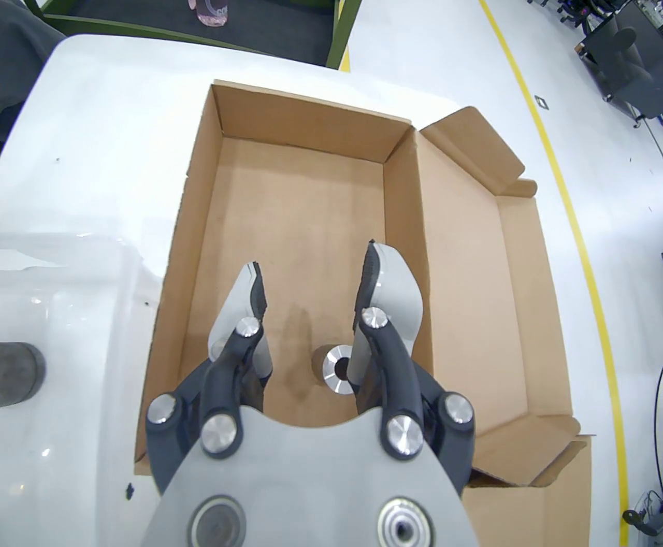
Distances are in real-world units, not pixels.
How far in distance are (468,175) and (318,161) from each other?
20.2 cm

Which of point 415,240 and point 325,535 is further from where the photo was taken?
point 415,240

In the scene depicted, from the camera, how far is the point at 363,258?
0.285 metres

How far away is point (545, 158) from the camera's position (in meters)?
1.442

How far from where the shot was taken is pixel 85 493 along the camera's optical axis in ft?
0.559

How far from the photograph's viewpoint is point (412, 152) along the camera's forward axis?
0.265 m

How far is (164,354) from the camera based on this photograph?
0.608ft

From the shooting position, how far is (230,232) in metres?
0.261

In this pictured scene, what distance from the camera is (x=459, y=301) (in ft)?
0.783

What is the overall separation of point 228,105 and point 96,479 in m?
0.347

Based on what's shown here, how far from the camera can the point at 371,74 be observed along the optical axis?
1.267m

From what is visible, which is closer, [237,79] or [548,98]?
[237,79]

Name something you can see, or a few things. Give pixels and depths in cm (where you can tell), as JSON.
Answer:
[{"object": "short shiny metal cylinder", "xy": [337, 369], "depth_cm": 20.4}, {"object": "dark cylinder", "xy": [17, 373]}]

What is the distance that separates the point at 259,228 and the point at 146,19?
709 mm

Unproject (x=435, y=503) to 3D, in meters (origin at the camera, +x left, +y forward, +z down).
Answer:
(-0.023, 0.047, 0.048)

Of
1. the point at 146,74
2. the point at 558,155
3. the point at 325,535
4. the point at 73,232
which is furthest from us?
the point at 558,155

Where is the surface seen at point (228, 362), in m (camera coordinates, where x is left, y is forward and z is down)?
(0.028, 0.075, 0.029)

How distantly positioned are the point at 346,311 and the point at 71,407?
24.2 centimetres
